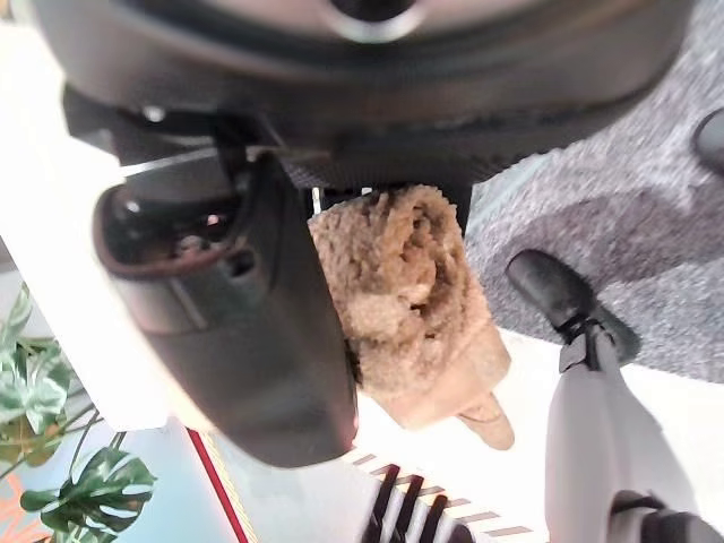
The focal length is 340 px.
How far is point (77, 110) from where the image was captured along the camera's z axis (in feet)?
0.169

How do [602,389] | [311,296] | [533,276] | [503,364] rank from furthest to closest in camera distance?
[533,276], [602,389], [503,364], [311,296]

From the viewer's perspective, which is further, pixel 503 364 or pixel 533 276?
pixel 533 276

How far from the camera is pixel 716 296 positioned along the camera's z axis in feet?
1.538

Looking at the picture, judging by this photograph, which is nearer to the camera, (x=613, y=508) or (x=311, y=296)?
(x=311, y=296)

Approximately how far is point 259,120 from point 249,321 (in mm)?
34

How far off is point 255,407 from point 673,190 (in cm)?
60.3

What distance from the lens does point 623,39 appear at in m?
0.048

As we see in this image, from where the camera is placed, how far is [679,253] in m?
0.477

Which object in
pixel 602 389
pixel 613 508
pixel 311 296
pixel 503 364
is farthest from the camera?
pixel 602 389

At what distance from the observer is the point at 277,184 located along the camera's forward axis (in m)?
0.062

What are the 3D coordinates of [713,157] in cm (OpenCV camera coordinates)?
(44.4, -15.6, 42.0)

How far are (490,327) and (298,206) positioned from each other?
0.069 meters

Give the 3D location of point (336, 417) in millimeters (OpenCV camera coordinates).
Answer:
(-6, 34, 85)

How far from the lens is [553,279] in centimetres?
53.7

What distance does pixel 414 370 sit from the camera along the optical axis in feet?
0.295

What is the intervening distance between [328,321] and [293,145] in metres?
0.038

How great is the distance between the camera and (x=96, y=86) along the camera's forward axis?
0.160 ft

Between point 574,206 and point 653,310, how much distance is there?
0.198m

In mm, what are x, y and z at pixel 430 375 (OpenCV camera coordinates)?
(19, 25, 93)

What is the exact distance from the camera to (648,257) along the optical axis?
1.628 ft

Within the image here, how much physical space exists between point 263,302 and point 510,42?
0.178 ft
